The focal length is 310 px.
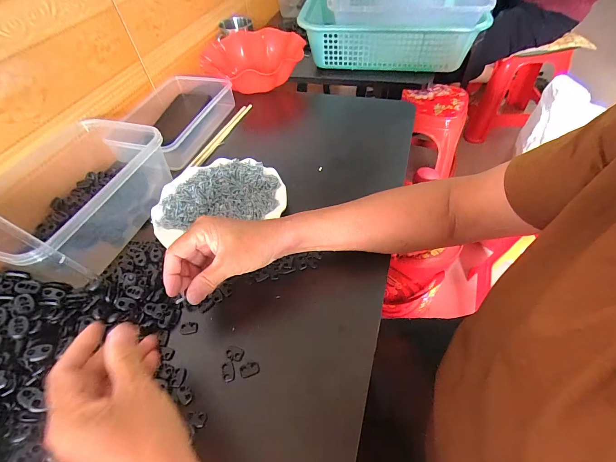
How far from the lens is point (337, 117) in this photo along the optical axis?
2.012 feet

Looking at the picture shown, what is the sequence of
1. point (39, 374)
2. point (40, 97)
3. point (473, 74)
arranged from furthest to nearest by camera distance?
point (473, 74) → point (40, 97) → point (39, 374)

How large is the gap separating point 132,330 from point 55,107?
1.301 ft

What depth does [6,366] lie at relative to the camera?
0.27 m

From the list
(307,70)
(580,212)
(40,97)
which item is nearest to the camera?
(580,212)

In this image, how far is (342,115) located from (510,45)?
1299 mm

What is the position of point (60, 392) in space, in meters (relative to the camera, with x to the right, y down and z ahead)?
(-0.169, 0.111, 0.211)

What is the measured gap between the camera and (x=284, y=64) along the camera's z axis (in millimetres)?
621

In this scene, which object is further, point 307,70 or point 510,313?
point 307,70

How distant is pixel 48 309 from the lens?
0.31 m

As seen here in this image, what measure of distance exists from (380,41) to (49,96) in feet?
1.92

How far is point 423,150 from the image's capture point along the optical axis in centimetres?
146.2

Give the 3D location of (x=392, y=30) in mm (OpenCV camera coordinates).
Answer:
(164, -392, 603)

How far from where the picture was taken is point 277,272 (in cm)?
38.1

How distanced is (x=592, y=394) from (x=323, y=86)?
2.305ft

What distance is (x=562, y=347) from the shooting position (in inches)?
8.35

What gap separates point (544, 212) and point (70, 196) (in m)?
0.61

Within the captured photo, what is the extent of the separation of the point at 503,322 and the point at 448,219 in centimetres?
11.7

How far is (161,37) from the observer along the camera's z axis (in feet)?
1.98

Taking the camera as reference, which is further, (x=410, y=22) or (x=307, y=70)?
(x=307, y=70)

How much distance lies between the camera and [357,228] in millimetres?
340

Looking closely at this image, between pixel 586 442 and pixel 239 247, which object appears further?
pixel 239 247

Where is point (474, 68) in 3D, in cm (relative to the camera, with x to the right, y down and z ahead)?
(77.0, -75.1, 142.7)
